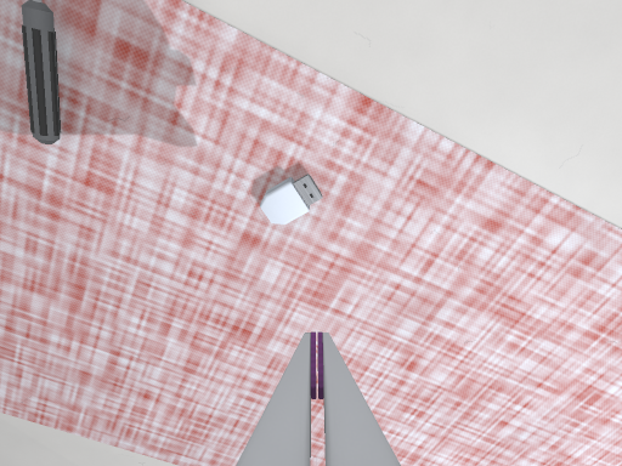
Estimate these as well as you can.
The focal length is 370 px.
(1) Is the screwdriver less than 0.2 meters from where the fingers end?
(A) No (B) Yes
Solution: B
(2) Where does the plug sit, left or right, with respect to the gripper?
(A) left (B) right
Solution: A
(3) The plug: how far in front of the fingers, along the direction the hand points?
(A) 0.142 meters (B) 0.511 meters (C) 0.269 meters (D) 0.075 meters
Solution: D
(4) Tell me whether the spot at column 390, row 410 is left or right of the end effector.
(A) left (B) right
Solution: B
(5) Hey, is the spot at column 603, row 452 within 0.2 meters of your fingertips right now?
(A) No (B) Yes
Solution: A
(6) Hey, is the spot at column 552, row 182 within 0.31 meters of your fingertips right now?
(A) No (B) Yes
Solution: B
